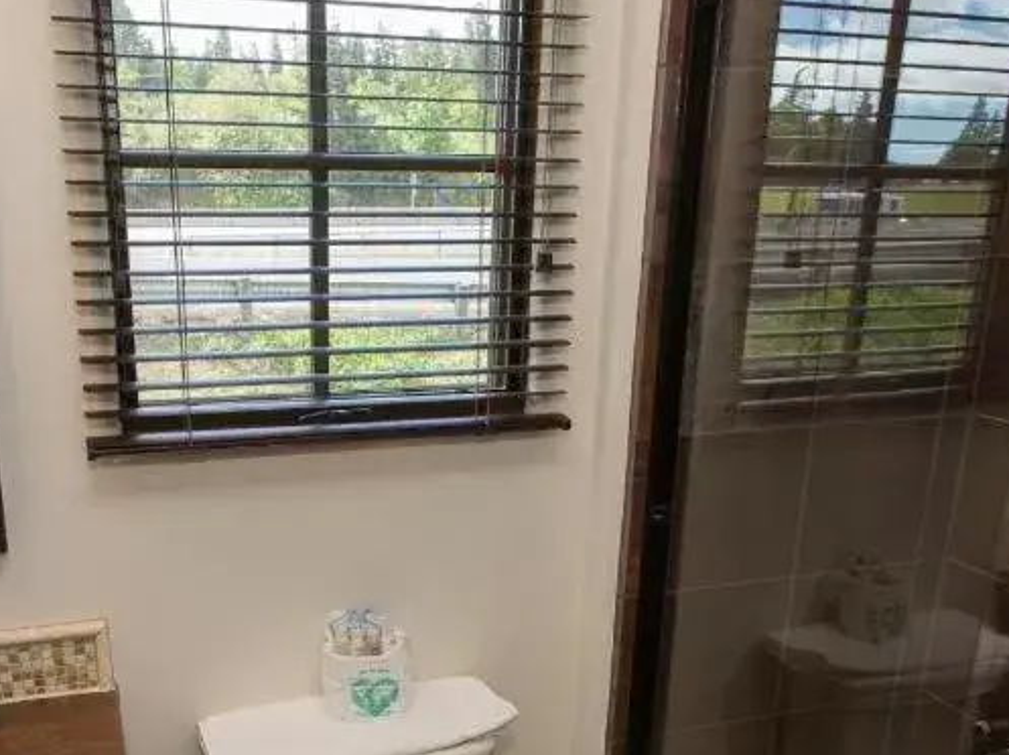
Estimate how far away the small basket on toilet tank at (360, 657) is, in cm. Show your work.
Opposite edges: (367, 608), (367, 720)
Actual size ~ 18.8 cm
Size in the image = 720 - 608 = 112 px
Focal length ~ 1010 px
Distance from the camera = focal length * actual size / size in the image = 1010 * 18.8 / 112 = 169.5 cm
